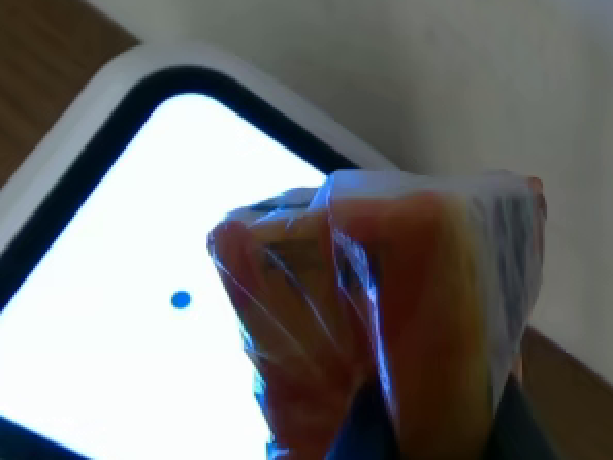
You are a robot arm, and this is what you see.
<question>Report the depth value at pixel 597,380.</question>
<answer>29.3 centimetres</answer>
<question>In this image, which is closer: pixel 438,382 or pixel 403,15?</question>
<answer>pixel 438,382</answer>
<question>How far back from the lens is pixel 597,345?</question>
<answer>27.3 centimetres</answer>
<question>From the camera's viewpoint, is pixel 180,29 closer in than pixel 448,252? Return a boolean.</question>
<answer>false</answer>
